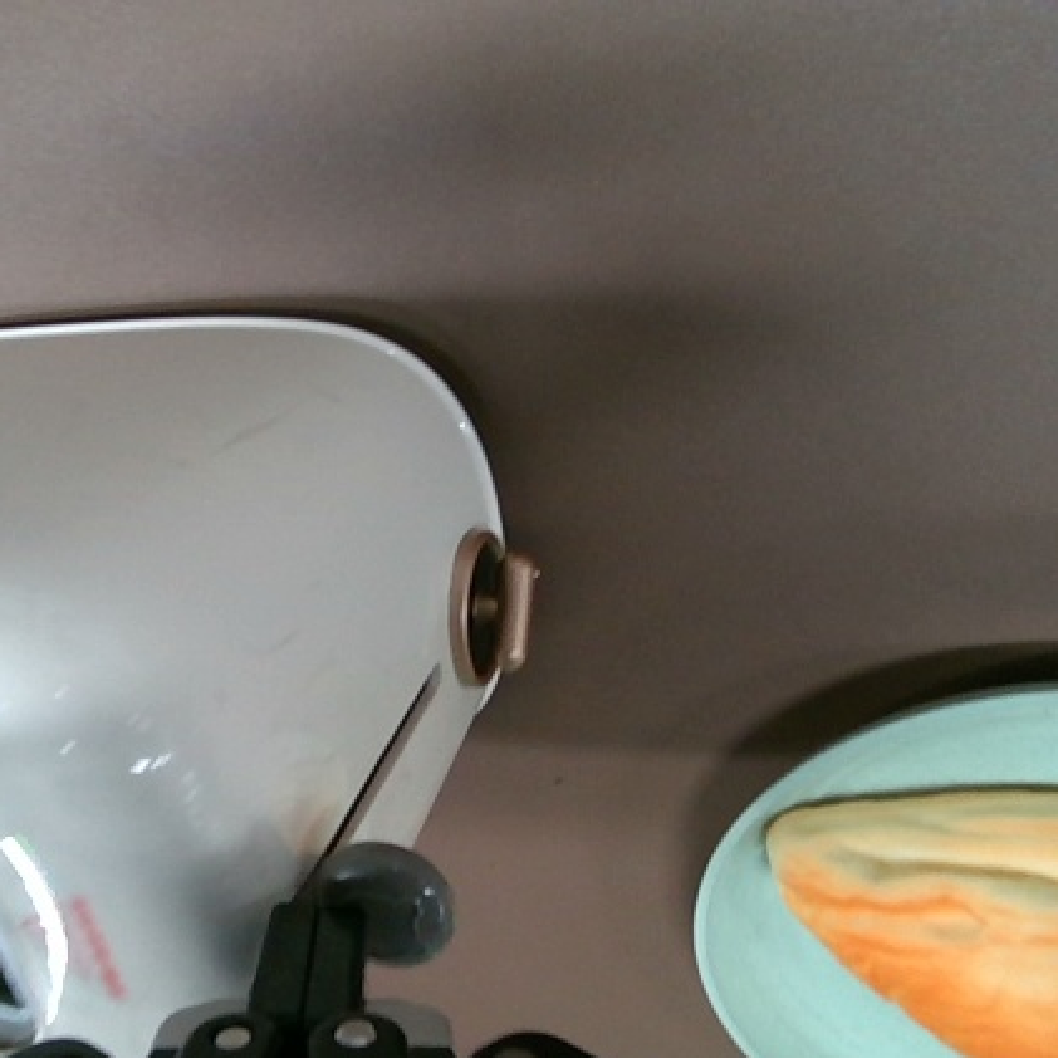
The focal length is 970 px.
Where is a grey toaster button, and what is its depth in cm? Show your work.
Pixel: (388, 905)
Edge pixels: (345, 851), (438, 949)
Apparent span = √((438 − 345)² + (949 − 851)²) = 135 px
Real span ≈ 2.2 cm
Distance = focal length × real span / apparent span = 970 × 2.2 / 135 = 15.8 cm
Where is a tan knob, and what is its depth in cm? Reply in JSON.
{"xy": [493, 609], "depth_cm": 24.0}
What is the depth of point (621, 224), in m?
0.228
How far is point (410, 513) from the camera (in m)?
0.212
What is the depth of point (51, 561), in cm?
15.5
